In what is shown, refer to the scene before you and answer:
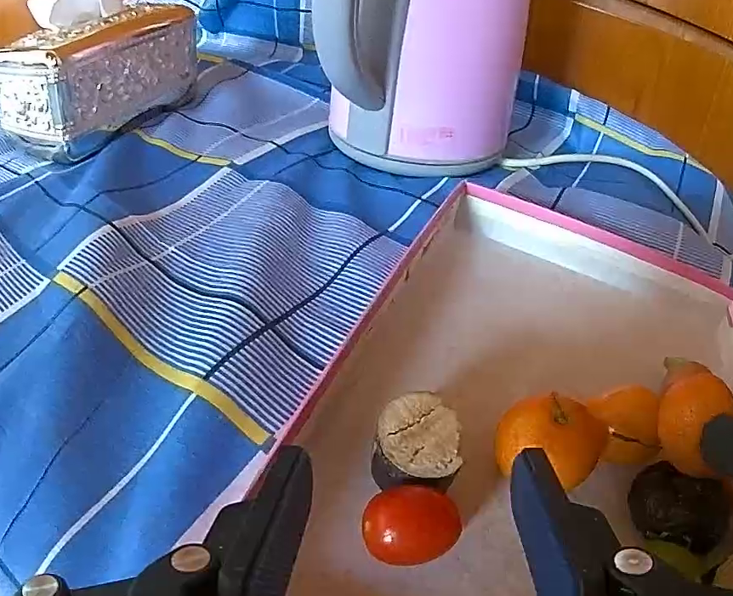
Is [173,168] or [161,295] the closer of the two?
[161,295]

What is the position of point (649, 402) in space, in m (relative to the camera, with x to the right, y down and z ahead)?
(0.109, 0.040, 0.179)

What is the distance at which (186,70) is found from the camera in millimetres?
443

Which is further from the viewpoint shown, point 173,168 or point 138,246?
point 173,168

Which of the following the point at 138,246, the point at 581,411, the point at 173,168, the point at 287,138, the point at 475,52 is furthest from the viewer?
the point at 287,138

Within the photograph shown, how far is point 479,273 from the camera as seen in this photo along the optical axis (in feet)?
0.93

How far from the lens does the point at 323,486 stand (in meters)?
0.17

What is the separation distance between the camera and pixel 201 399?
0.631ft

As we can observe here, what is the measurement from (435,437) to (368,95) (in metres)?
0.24

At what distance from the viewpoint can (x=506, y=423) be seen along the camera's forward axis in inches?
6.86

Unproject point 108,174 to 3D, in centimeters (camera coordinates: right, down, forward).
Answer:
(-18.8, -9.0, 34.1)

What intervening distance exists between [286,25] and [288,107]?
0.22 meters

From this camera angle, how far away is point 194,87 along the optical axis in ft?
1.54

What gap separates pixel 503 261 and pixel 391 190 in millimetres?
99

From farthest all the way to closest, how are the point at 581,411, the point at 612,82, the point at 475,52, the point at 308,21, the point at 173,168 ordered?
the point at 308,21
the point at 612,82
the point at 173,168
the point at 475,52
the point at 581,411

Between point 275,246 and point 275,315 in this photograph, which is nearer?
point 275,315

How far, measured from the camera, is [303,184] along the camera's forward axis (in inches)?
13.47

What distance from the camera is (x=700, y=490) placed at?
0.16 m

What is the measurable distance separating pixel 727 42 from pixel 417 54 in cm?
33.4

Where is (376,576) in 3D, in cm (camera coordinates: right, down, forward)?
(0.2, 8.9, 15.0)

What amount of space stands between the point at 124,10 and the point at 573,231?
1.362ft

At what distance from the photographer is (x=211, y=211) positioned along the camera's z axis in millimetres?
315

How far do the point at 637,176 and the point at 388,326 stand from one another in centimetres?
33.9
